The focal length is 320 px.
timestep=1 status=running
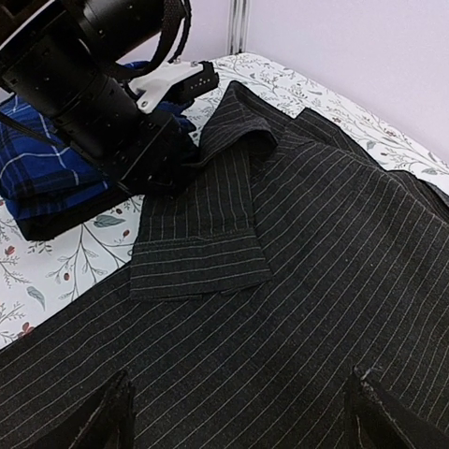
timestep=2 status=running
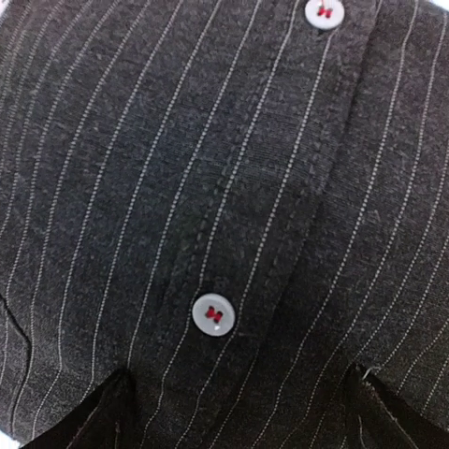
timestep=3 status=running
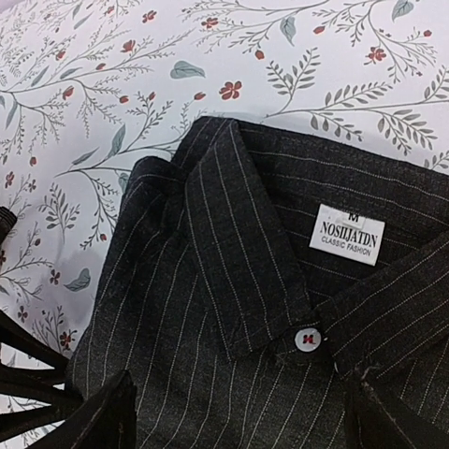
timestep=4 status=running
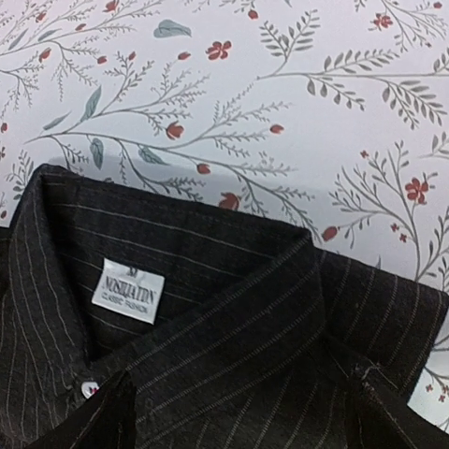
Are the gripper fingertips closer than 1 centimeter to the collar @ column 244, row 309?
No
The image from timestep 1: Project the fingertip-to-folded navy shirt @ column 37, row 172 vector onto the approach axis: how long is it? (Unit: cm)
18.6
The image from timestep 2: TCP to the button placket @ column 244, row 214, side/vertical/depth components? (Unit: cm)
0.1 to the right, 5.3 up, 1.6 forward
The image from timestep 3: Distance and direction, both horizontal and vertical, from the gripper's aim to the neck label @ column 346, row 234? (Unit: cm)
5.0 to the right, 2.2 up
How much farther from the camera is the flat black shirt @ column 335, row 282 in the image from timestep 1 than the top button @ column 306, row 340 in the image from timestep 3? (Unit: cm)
14.1
